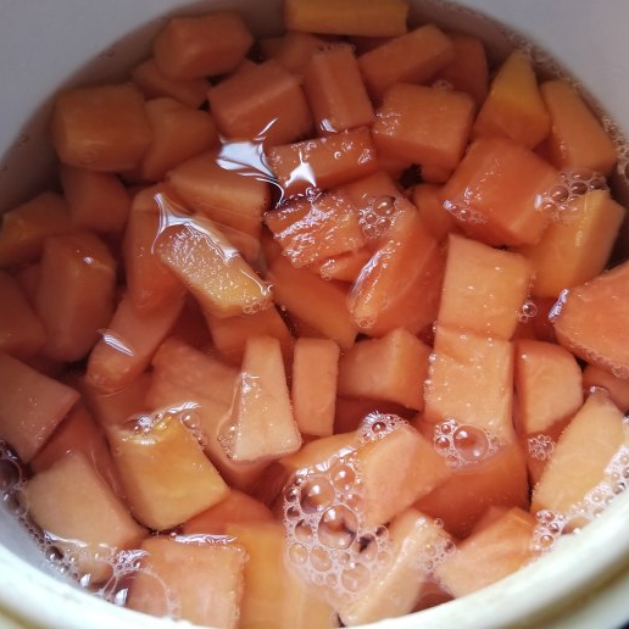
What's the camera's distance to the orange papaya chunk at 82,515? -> 32.0 cm
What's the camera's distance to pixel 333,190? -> 35.8 cm
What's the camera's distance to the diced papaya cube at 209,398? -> 33.8 cm
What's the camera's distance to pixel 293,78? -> 36.1 cm
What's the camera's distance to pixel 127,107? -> 35.8 cm
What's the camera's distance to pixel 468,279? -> 33.8 cm
